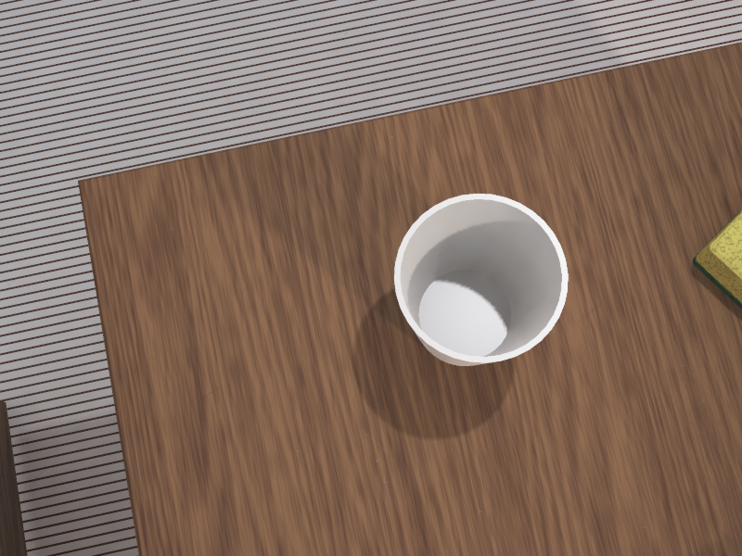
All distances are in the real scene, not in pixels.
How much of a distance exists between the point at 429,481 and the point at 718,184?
254 millimetres

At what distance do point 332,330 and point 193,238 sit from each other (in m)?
0.103

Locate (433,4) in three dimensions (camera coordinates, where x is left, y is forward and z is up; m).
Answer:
(-0.091, 1.510, 0.397)

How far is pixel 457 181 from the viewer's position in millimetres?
643

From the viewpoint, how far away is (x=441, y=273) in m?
0.623

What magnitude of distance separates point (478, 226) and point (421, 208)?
0.083 metres

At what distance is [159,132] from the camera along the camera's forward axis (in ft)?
4.822

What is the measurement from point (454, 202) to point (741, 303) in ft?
0.676

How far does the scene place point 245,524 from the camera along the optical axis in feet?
1.965

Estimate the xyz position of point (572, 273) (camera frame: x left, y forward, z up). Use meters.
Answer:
(-0.122, 0.630, 0.003)

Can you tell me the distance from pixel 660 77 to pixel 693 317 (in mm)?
155

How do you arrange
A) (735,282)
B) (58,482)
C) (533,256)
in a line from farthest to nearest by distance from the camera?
(58,482) → (735,282) → (533,256)

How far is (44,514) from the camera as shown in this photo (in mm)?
1355

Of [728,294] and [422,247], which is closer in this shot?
[422,247]

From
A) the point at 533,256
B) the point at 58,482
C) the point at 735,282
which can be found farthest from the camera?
the point at 58,482

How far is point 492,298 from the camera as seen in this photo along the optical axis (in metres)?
0.623

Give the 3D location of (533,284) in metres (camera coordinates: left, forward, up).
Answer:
(-0.089, 0.570, -0.004)

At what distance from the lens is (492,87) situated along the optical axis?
1.481m

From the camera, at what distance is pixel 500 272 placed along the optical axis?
60.9 centimetres

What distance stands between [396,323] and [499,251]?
8.1 centimetres

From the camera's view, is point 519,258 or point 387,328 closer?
point 519,258

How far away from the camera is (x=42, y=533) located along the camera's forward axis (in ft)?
4.428
